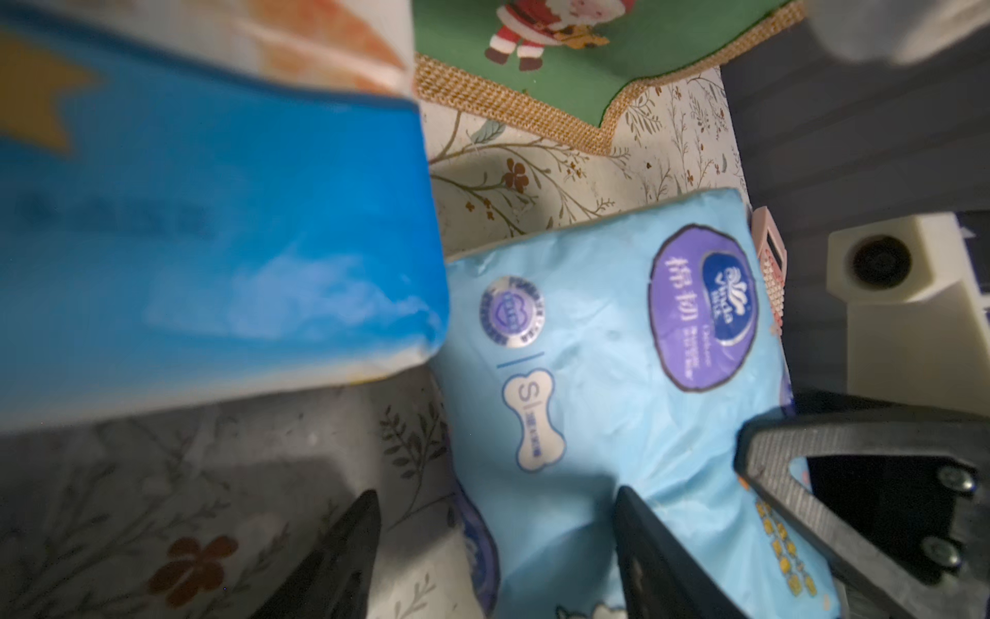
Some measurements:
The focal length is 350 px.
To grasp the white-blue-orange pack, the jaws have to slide left.
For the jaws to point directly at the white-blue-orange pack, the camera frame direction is up.
